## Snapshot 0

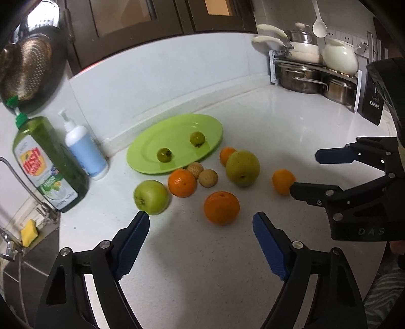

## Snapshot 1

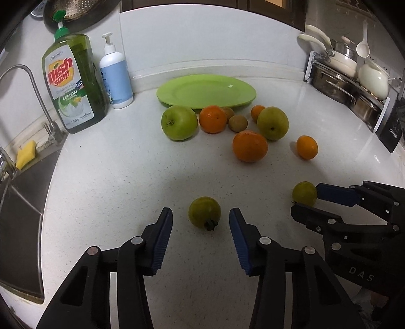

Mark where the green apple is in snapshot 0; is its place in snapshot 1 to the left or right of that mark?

left

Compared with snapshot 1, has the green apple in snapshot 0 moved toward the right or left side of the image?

right

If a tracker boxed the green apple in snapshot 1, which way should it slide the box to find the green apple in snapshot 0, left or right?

right

